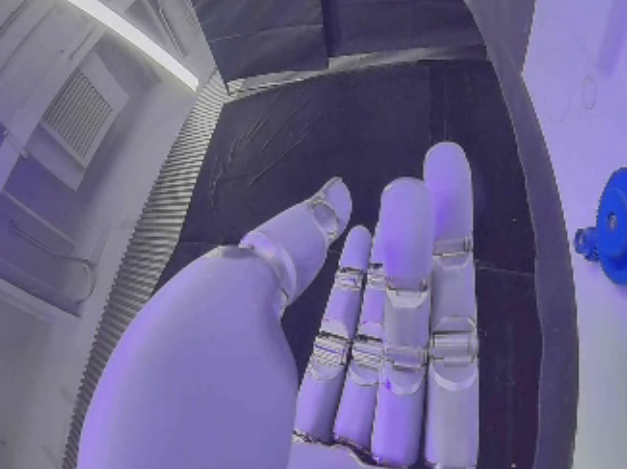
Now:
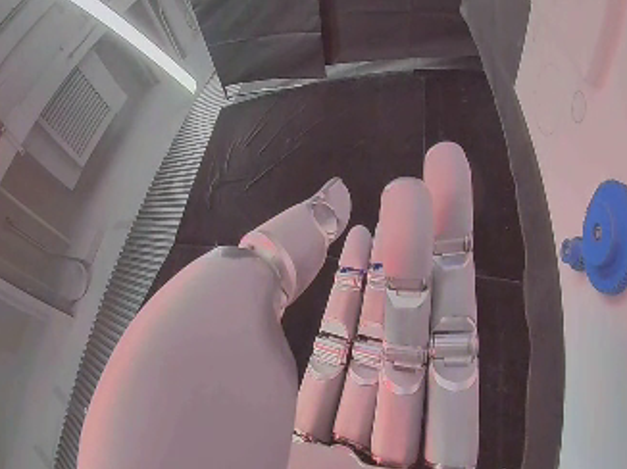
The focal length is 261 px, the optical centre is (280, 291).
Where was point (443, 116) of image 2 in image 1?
[448, 106]
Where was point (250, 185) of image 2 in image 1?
[254, 181]
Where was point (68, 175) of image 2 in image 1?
[71, 177]
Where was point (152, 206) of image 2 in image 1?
[156, 205]
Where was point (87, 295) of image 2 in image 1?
[93, 295]
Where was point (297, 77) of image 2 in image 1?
[299, 71]
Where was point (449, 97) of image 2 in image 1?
[453, 87]
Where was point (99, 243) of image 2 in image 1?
[103, 243]
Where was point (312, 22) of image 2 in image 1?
[313, 14]
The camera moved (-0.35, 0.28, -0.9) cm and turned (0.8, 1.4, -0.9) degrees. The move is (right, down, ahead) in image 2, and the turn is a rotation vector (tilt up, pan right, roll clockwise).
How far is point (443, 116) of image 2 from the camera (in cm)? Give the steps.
Match in image 1: (448, 106)
Lens distortion: too large to triangulate
Depth: about 81.3 cm
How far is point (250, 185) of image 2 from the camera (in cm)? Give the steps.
Match in image 1: (254, 181)
Lens distortion: too large to triangulate
Depth: about 105.0 cm
